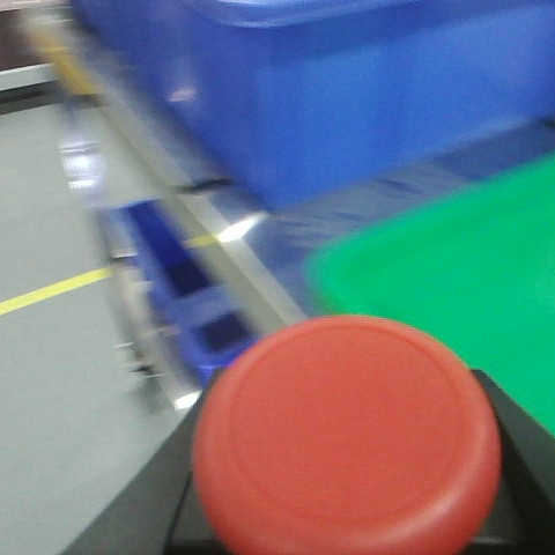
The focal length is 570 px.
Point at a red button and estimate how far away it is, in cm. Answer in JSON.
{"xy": [346, 439], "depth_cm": 7.9}
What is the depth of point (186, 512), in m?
0.079
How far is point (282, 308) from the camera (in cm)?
36.8
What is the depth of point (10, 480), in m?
1.085
